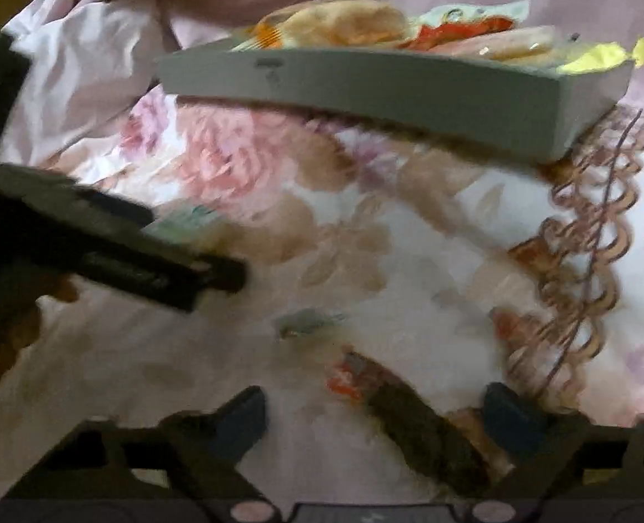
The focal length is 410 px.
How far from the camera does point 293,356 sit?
178 millimetres

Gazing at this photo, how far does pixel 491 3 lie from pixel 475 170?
14.59 inches

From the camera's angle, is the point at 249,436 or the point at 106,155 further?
the point at 106,155

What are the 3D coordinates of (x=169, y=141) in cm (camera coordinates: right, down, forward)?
(-15.4, -12.0, 37.8)

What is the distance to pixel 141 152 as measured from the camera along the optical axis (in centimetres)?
39.1

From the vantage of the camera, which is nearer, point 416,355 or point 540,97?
point 540,97

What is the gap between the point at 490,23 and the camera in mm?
224

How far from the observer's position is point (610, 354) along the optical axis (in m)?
0.14

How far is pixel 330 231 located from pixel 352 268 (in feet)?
0.11

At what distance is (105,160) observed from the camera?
396 mm

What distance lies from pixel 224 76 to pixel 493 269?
0.705ft

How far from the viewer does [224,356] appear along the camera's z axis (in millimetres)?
185

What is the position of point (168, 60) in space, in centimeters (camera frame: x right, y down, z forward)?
(-13.7, -17.4, 30.9)

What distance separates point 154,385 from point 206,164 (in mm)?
201

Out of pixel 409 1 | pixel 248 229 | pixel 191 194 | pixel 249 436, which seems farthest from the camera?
pixel 409 1

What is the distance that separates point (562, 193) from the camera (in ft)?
0.50

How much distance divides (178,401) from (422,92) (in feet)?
0.56

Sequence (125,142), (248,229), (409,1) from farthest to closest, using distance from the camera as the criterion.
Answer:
(409,1) → (125,142) → (248,229)

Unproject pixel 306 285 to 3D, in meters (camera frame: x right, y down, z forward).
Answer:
(-0.008, 0.012, 0.206)

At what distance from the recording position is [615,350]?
5.35 inches

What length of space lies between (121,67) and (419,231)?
18.21 inches

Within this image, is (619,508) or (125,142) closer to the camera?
(619,508)

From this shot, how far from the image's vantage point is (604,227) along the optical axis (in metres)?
0.14
